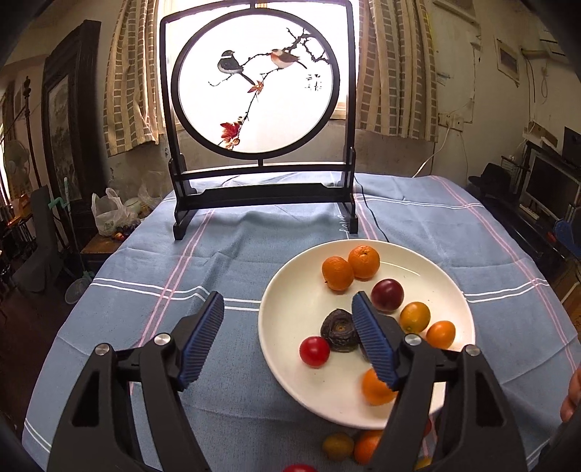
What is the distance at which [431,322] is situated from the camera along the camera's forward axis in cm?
22.3

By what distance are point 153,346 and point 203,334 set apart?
0.023 metres

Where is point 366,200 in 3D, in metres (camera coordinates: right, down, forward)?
(0.189, -0.090, 0.505)

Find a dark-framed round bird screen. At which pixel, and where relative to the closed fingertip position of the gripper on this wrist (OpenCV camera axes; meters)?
(259, 84), offset (-0.049, -0.302, 0.186)

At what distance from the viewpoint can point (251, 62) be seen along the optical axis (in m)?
0.292

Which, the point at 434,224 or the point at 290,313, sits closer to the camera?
the point at 290,313

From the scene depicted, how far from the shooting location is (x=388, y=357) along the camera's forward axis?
0.064 meters

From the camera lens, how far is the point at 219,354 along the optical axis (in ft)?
0.695

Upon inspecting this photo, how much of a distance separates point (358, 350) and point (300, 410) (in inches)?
3.47

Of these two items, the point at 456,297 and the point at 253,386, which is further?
the point at 456,297

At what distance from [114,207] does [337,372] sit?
119.6 centimetres

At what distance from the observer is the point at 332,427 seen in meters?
0.145

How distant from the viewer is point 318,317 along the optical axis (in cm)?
24.8

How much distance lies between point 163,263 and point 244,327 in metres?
0.191

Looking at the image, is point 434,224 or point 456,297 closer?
point 456,297

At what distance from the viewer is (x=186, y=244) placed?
37.7cm

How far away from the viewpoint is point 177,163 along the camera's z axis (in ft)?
1.265

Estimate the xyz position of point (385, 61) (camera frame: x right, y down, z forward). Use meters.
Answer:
(0.398, -0.717, 0.623)
